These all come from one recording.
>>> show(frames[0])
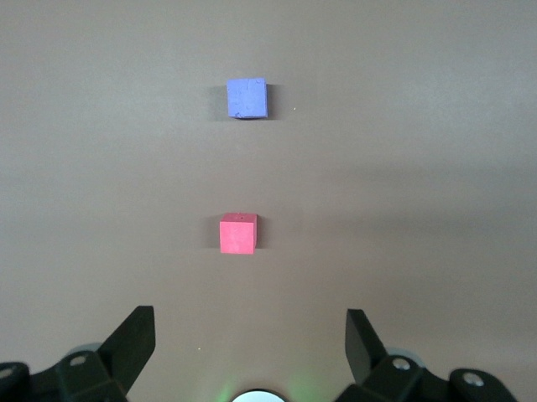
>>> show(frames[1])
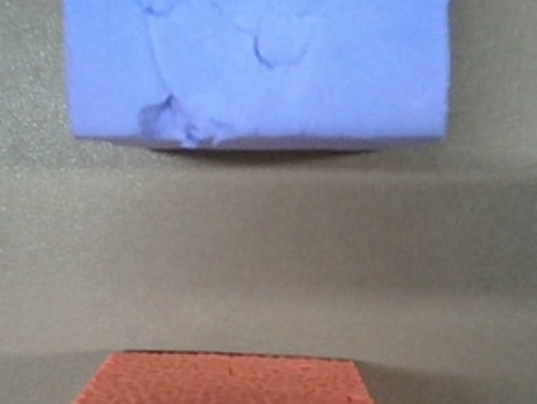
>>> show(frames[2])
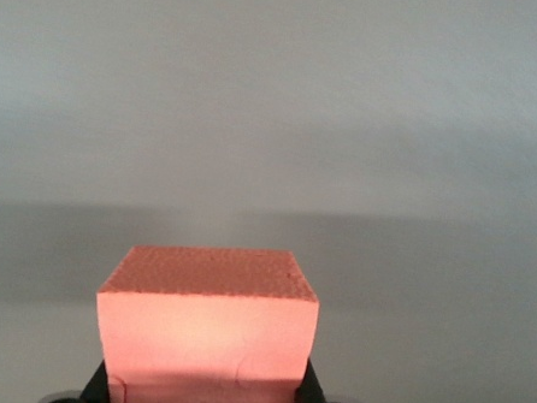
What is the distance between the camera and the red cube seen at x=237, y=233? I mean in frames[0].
57.1 centimeters
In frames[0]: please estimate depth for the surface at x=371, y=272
63.9 centimeters
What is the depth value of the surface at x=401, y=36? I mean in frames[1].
11.6 centimeters
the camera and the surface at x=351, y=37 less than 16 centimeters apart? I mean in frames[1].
yes
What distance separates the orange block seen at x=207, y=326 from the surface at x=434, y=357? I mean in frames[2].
26.6 centimeters
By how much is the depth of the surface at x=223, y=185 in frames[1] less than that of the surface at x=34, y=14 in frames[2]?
9.2 centimeters
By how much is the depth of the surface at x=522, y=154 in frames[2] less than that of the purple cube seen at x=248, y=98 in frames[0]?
20.3 centimeters
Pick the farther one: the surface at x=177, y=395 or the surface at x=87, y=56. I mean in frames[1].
the surface at x=177, y=395
